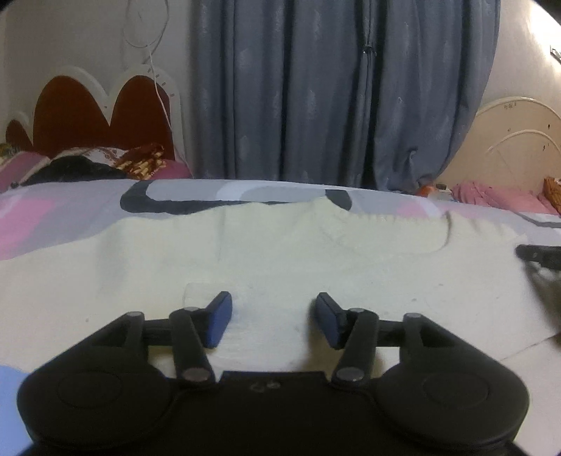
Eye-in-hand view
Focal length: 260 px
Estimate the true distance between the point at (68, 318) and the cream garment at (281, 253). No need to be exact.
0.17 metres
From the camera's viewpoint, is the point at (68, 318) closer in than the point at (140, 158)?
Yes
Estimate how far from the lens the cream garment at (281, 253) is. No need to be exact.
0.20 metres
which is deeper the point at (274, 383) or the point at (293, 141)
The point at (293, 141)
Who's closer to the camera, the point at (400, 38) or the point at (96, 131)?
The point at (400, 38)
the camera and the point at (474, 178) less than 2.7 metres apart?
Yes
